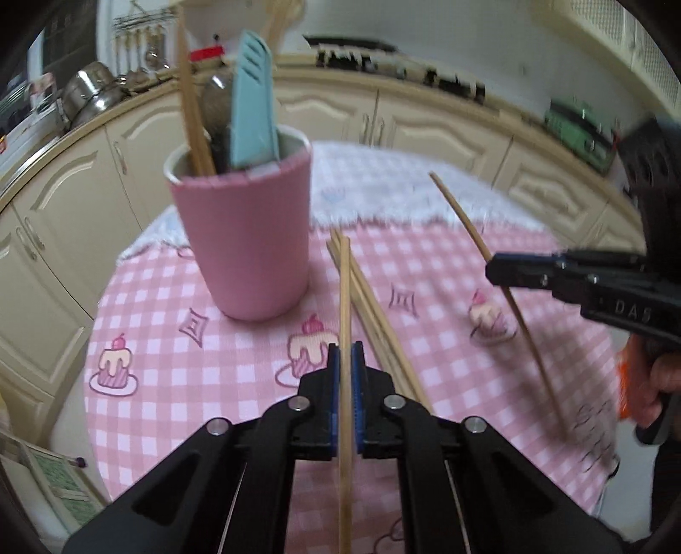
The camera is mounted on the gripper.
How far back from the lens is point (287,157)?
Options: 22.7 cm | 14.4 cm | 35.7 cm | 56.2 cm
14.4 cm
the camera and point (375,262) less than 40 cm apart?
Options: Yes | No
Yes
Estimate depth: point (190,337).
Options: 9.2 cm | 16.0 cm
16.0 cm
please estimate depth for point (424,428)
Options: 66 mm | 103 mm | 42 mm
66 mm
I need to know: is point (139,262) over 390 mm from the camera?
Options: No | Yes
No
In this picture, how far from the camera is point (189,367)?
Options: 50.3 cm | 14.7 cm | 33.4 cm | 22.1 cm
14.7 cm
